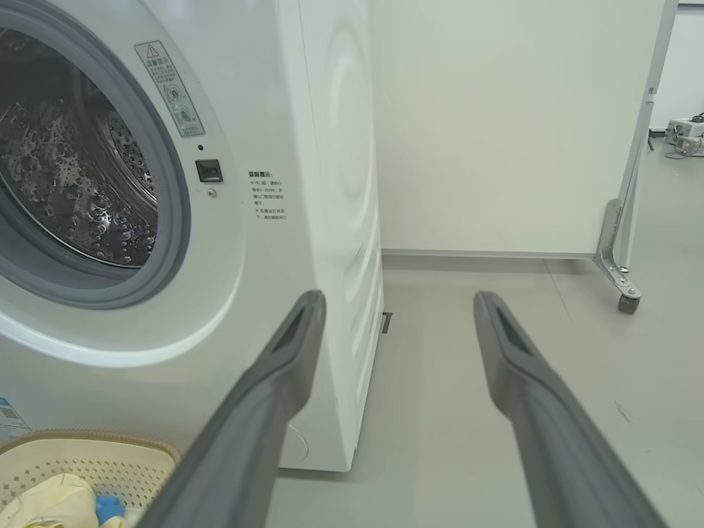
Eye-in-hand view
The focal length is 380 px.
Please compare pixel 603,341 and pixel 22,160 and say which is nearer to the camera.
Pixel 22,160
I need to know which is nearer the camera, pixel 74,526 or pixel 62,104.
Pixel 74,526
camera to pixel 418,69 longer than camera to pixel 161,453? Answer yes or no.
Yes
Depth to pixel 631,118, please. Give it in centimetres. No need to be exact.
83 centimeters
